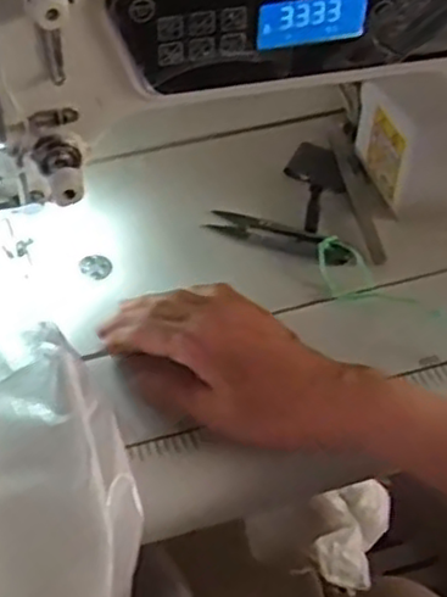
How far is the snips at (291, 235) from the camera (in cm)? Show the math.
Endpoints: (211, 213), (351, 253)
True span ≈ 9.6 cm
Span in pixels = sqrt((351 - 211)^2 + (253 - 213)^2) = 146 px
Focal length ≈ 830 px
Distance = focal length * true span / span in pixels = 830 * 9.6 / 146 = 54.6 cm
